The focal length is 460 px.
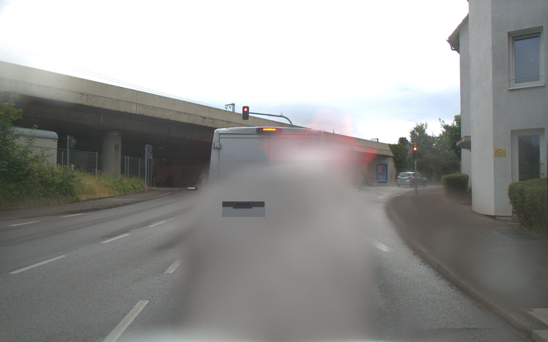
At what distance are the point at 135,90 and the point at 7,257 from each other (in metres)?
29.0

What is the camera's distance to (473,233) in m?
10.3

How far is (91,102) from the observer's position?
32860 mm

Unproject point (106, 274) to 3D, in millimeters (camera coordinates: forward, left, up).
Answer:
(6806, 2549, -1497)

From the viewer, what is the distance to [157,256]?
830 centimetres

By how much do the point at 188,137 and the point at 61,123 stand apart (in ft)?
37.9

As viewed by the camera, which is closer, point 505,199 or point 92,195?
point 505,199

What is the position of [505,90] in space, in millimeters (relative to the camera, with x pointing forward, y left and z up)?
(13407, -6596, 2158)

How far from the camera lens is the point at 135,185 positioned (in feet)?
99.5

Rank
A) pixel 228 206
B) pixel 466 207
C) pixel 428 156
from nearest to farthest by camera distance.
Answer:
pixel 228 206 → pixel 466 207 → pixel 428 156

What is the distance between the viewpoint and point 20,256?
8.47m

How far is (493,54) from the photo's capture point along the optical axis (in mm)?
13646

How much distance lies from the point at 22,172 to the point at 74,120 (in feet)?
56.5

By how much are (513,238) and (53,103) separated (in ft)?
102

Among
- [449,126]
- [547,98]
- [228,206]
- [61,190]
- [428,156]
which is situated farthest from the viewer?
[428,156]

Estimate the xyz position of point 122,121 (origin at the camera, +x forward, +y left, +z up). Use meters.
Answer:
(37.71, 12.74, 3.62)

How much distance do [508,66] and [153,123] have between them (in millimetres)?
31938

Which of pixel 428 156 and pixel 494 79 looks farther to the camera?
pixel 428 156

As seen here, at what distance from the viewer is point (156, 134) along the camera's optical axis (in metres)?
40.7

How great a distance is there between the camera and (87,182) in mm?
23687

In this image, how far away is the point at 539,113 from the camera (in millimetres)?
12897

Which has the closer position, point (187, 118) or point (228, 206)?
point (228, 206)

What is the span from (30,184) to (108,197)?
601 cm
